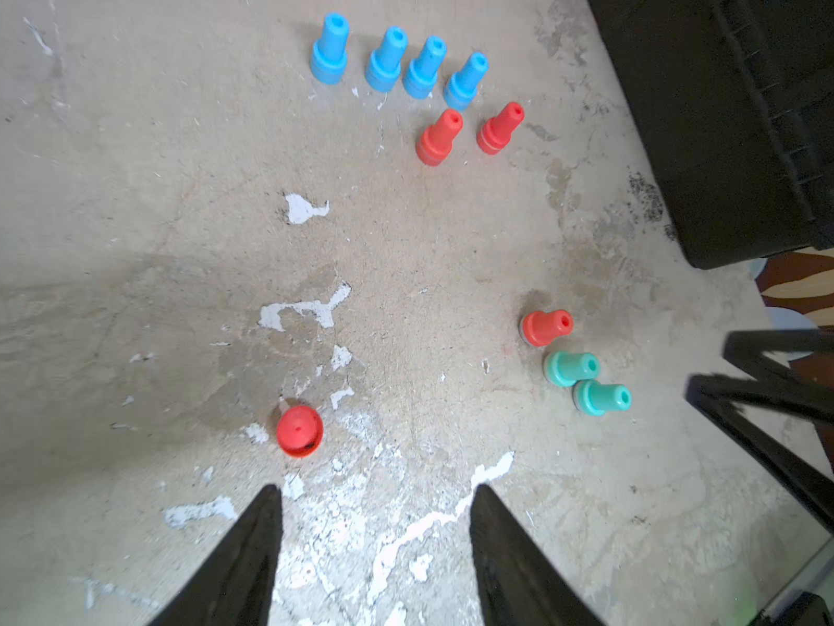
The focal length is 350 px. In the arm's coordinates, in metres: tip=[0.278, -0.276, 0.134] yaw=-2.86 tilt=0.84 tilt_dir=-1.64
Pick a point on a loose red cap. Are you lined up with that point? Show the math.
Loose red cap: at (298, 431)
Going straight down, the gripper lands at: (304, 464)
Gap right in the picture ≈ -0.004 m
Gap up in the picture ≈ 0.018 m
Picture right, in the arm's axes = (cos(yaw), sin(yaw)) = (cos(-2.86), sin(-2.86)) = (-0.961, -0.278)
Picture up, in the arm's axes = (-sin(yaw), cos(yaw)) = (0.278, -0.961)
Move = gap right × picture right + gap up × picture up = -0.004 × (-0.961, -0.278) + 0.018 × (0.278, -0.961) = (0.009, -0.016) m
New position = tip + move = (0.278, -0.276) + (0.009, -0.016) = (0.287, -0.292) m
Distance to move = √(0.009² + (-0.016)²) = 0.018 m
Lined up (within 0.02 m)? 0.018 < 0.02, so yes
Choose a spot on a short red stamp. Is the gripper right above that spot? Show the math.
Short red stamp: at (546, 326)
Going straight down, the gripper lands at: (304, 464)
Gap right in the picture ≈ 0.167 m
Gap up in the picture ≈ 0.085 m
Picture right, in the arm's axes = (cos(yaw), sin(yaw)) = (cos(-2.86), sin(-2.86)) = (-0.961, -0.278)
Picture up, in the arm's axes = (-sin(yaw), cos(yaw)) = (0.278, -0.961)
Move = gap right × picture right + gap up × picture up = 0.167 × (-0.961, -0.278) + 0.085 × (0.278, -0.961) = (-0.137, -0.128) m
New position = tip + move = (0.278, -0.276) + (-0.137, -0.128) = (0.141, -0.404) m
Distance to move = √((-0.137)² + (-0.128)²) = 0.187 m
Lined up (within 0.02 m)? 0.187 ≥ 0.02, so no
